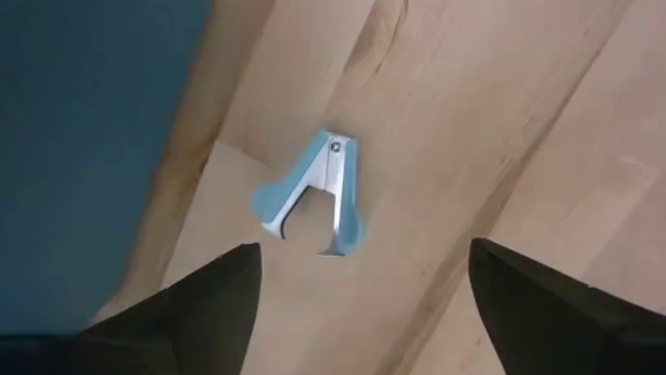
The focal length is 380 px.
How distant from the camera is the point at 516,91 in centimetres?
16.0

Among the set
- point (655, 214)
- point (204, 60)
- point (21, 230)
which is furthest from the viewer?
point (204, 60)

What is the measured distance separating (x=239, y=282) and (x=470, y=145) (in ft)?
0.404

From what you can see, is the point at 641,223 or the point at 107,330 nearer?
the point at 107,330

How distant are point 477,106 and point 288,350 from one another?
15.8 centimetres

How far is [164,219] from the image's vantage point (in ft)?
0.688

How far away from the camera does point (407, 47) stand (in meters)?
0.167

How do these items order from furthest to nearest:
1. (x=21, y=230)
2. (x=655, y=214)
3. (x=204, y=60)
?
(x=204, y=60), (x=655, y=214), (x=21, y=230)

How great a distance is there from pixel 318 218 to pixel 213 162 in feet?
0.203

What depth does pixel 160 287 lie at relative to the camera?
0.718ft

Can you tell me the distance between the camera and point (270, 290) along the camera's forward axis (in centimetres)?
20.4

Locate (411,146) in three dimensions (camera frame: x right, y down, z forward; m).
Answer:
(0.036, -0.018, 0.174)

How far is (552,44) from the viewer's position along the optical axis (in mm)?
154

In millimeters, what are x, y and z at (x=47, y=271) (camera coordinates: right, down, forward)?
(-114, 34, 150)

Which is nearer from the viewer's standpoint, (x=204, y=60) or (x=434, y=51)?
(x=434, y=51)

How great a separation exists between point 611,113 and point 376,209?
0.105 meters

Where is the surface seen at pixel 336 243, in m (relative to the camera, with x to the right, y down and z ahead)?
(0.002, 0.025, 0.168)

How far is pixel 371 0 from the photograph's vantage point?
0.166 meters

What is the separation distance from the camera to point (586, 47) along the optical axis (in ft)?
0.496

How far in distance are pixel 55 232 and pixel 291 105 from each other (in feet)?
0.361

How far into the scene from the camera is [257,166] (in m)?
0.192

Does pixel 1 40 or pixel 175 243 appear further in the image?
pixel 175 243

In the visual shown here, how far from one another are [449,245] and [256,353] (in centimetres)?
12.3
